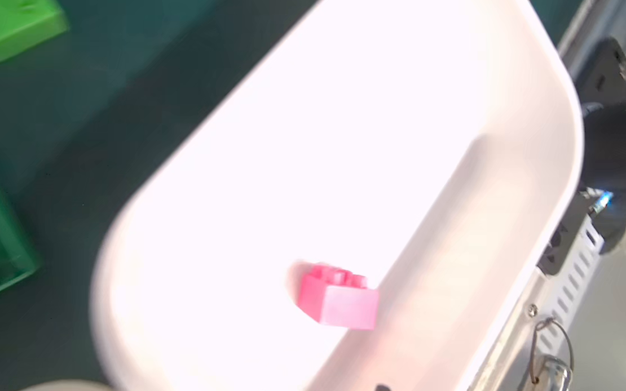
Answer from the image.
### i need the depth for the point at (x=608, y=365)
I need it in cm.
34.2 centimetres

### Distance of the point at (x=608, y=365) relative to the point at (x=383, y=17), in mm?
352 millimetres

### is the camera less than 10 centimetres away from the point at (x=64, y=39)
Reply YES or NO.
NO

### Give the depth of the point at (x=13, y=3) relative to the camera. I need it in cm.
14.3 centimetres

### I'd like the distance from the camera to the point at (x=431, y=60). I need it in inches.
9.1 inches

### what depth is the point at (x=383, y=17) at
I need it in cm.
21.0 centimetres

